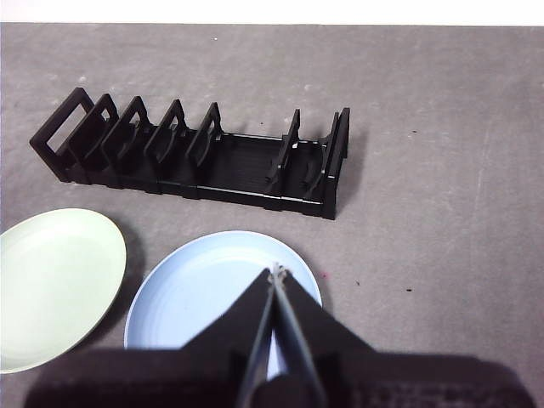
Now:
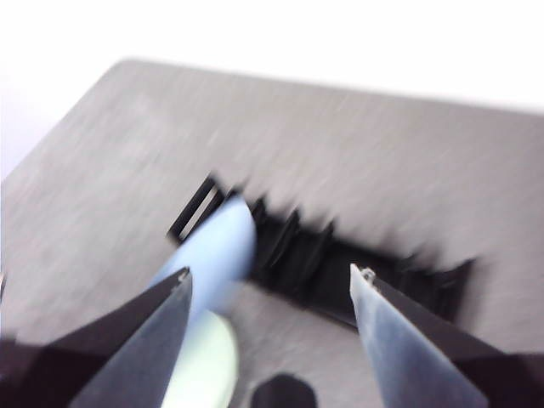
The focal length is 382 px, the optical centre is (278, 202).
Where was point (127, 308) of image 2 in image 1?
on the gripper
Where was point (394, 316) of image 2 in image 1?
on the gripper
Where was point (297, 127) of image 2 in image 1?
[174, 57]
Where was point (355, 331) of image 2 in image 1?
[254, 204]
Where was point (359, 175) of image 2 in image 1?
[242, 86]
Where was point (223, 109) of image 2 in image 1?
[94, 51]
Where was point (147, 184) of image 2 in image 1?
[7, 126]
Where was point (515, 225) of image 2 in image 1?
[382, 100]
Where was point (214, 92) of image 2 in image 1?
[82, 39]
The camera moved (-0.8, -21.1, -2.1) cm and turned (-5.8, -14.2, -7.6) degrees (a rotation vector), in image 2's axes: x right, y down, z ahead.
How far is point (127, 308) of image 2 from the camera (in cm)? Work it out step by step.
Same point in image 1: it moves with the camera, so can't triangulate
Depth by eye ~ 9.5 cm
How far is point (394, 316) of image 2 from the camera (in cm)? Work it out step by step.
Same point in image 1: it moves with the camera, so can't triangulate
Depth by eye ~ 9.9 cm
